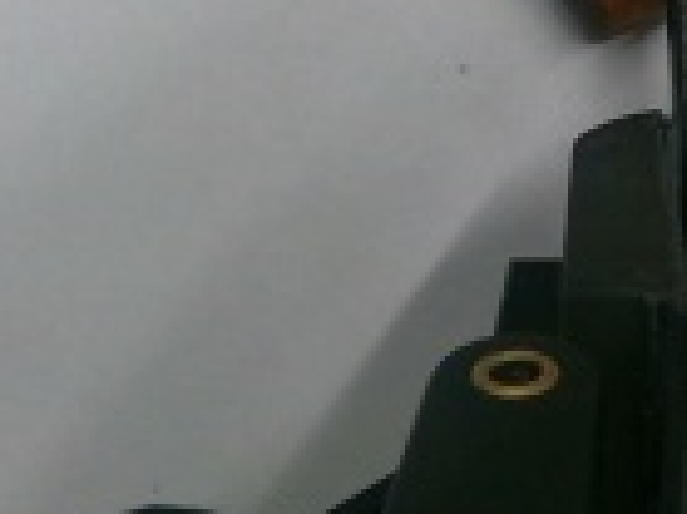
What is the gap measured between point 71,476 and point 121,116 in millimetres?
37

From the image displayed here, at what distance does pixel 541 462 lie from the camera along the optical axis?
6.2 centimetres

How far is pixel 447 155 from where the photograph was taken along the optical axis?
11.7 cm

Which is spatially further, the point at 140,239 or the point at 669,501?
the point at 140,239

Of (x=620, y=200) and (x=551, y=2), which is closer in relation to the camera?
(x=620, y=200)

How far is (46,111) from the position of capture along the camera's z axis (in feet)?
0.408

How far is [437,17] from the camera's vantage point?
12.3cm

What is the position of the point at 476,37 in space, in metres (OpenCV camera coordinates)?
(0.015, -0.025, 0.122)

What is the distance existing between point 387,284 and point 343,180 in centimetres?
1.3

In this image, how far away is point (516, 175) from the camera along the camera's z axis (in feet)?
0.380

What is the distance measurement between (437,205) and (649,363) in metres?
0.046

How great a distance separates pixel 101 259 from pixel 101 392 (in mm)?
14

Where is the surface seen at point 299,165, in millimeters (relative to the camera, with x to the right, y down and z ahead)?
(-4, -10, 119)

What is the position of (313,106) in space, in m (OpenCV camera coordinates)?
(-0.003, -0.017, 0.121)

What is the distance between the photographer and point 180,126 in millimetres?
122

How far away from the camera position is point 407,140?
0.389 feet

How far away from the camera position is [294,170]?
0.391 ft

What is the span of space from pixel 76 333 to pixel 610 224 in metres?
0.058

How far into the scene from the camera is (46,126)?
0.406 feet

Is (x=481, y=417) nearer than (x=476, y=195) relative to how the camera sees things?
Yes

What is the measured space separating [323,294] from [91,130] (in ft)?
0.103
